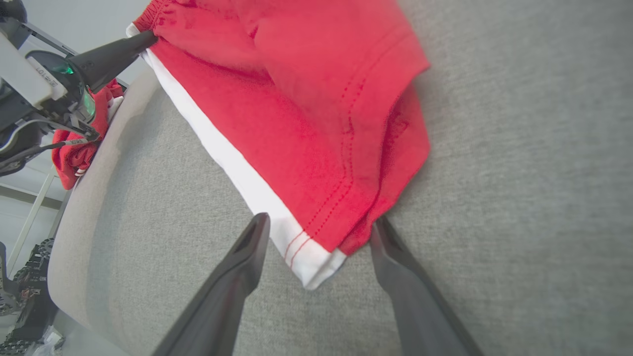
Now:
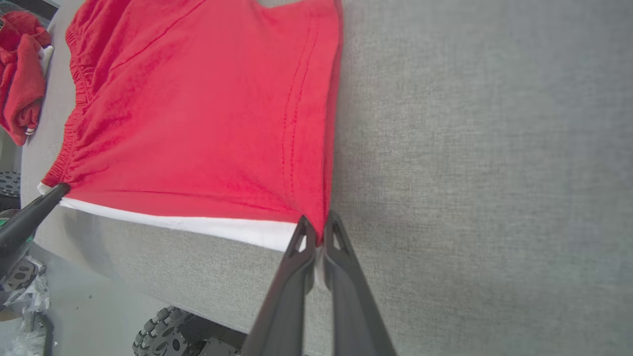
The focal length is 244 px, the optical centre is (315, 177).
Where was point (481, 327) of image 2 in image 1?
out of view
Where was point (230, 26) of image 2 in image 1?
out of view
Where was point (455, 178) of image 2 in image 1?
out of view
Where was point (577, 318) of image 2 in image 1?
out of view
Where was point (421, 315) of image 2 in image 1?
out of view
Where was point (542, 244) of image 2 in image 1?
out of view
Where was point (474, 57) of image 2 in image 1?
out of view
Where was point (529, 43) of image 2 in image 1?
out of view
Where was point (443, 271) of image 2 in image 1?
out of view
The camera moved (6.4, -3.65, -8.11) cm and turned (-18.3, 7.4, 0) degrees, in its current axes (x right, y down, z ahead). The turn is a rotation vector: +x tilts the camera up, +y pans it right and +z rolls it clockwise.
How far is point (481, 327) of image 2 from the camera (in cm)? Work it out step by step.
Match in image 1: out of view, so can't triangulate
Depth ≈ 10.6 cm
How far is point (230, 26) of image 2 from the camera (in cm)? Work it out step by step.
Match in image 1: out of view, so can't triangulate
Depth ≈ 17.1 cm
